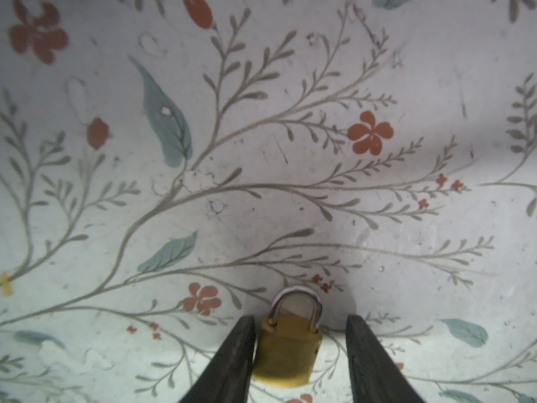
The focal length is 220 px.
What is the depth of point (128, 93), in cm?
7.1
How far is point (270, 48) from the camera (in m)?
0.07
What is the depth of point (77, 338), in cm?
9.6
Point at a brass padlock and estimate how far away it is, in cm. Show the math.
Pixel: (290, 339)
Edge pixels: (261, 331), (320, 342)
Size in the image = √((320 - 261)² + (342 - 331)²) = 60 px
Real size ≈ 2.4 cm
Depth = focal length · real size / size in the image = 220 · 2.4 / 60 = 8.8 cm
